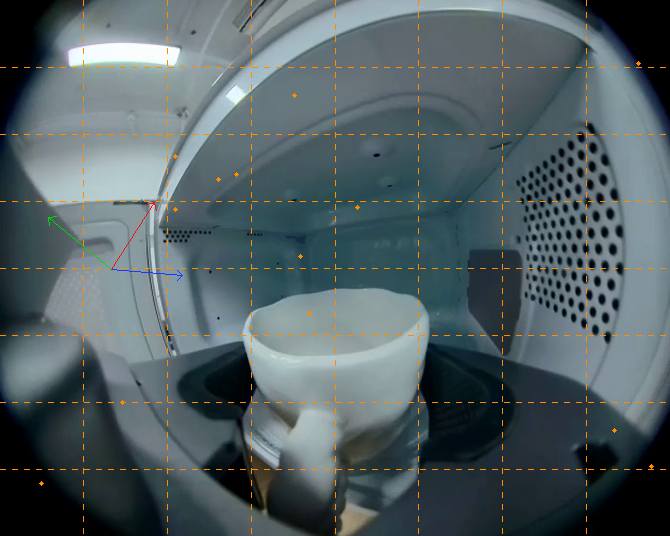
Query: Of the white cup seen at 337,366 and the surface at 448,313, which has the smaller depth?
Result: The white cup seen at 337,366
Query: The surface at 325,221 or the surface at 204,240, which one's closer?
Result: The surface at 204,240
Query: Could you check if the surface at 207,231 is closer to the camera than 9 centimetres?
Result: Nope
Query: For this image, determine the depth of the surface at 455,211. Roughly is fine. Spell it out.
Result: Eighteen centimetres
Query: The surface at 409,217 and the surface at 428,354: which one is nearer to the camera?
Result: The surface at 428,354
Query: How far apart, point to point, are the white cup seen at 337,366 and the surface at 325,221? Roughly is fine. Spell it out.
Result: Twenty-five centimetres
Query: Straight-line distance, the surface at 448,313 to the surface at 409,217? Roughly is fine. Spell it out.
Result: Sixteen centimetres
